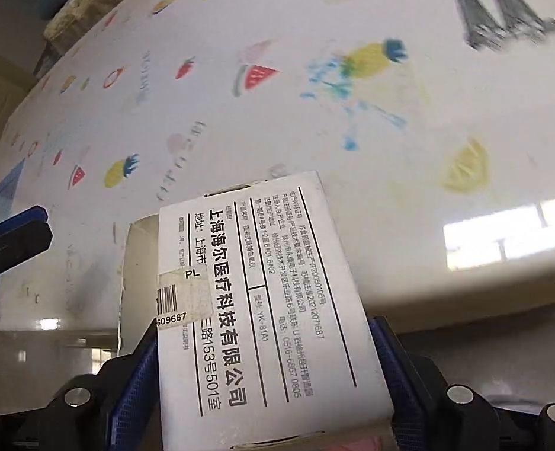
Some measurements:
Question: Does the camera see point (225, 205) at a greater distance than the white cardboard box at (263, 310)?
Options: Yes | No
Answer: Yes

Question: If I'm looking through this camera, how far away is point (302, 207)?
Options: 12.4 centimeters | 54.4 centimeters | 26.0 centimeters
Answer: 12.4 centimeters

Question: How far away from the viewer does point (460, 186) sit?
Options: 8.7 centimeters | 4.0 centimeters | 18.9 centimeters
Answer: 18.9 centimeters

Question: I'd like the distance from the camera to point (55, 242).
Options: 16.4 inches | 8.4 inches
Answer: 16.4 inches

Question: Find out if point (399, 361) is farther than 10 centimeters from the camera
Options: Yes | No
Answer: No

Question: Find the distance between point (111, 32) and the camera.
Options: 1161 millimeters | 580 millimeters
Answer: 580 millimeters

